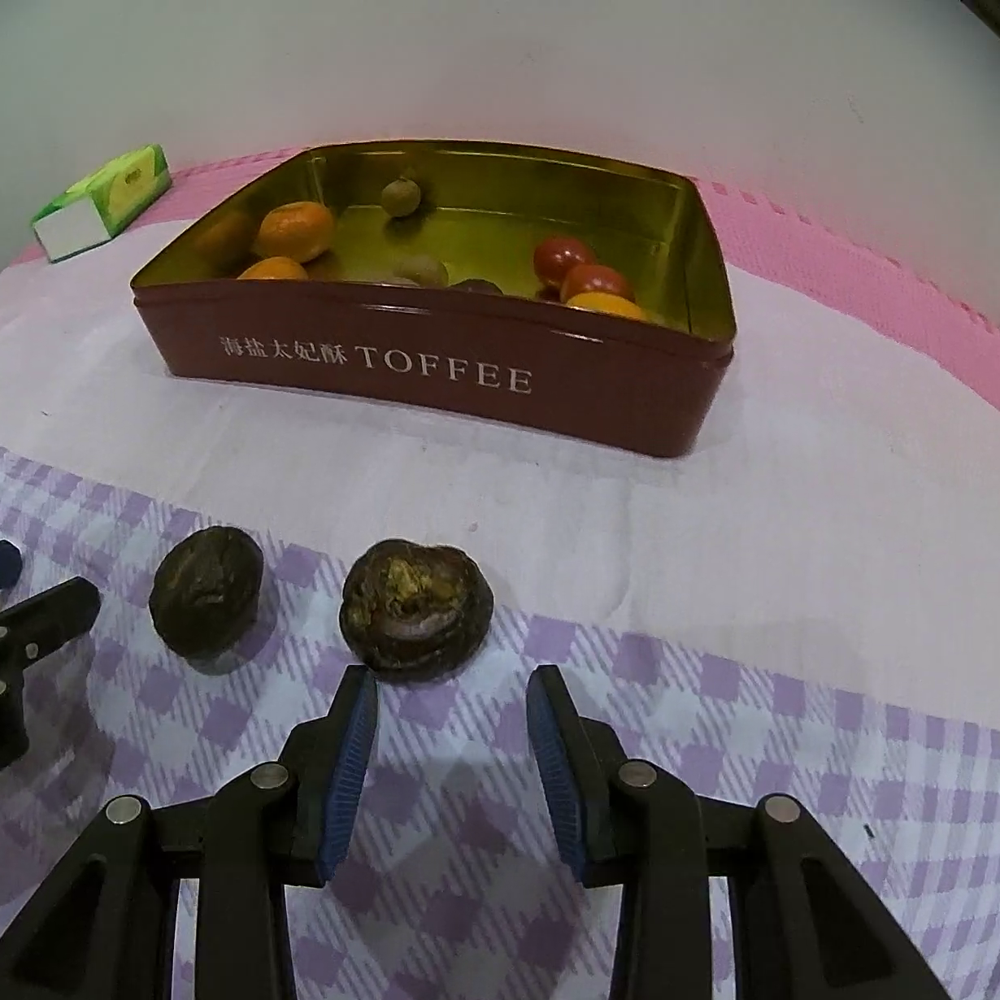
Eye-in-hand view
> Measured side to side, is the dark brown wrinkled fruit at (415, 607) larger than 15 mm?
Yes
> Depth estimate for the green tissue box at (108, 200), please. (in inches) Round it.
Approx. 12 in
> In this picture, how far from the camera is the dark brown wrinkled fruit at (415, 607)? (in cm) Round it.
Approx. 12 cm
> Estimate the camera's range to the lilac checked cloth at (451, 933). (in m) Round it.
Approx. 0.10 m
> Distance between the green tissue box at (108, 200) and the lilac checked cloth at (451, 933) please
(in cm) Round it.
Approx. 56 cm
